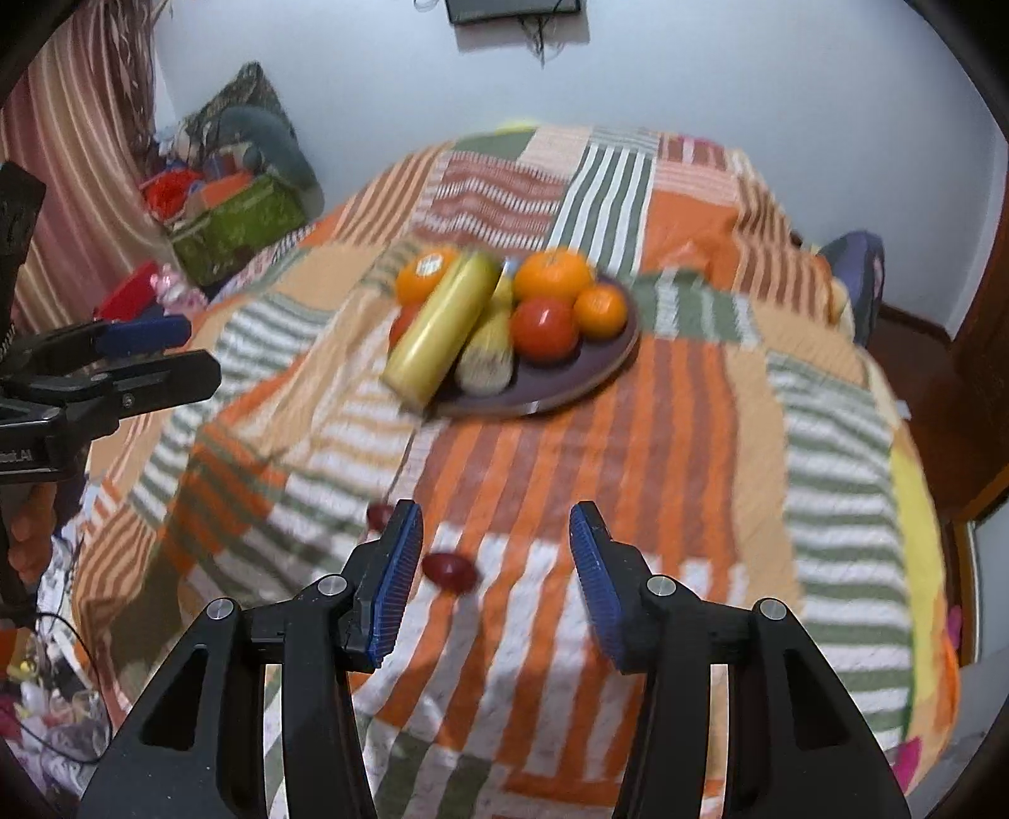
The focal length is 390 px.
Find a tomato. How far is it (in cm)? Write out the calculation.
Position in the image: (544, 331)
Edges: (510, 331), (577, 331)
Size in pixels = 577 - 510 = 67 px
Actual size ≈ 4.4 cm
Depth = focal length * actual size / size in pixels = 390 * 4.4 / 67 = 25.6 cm
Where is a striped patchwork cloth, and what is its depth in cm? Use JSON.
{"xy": [751, 450], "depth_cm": 18.7}
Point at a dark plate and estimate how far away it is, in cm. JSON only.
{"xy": [537, 388], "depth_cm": 24.4}
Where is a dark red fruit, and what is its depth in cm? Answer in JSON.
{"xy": [446, 570], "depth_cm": 16.3}
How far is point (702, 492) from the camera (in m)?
0.186
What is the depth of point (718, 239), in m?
0.320
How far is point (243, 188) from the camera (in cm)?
106.7
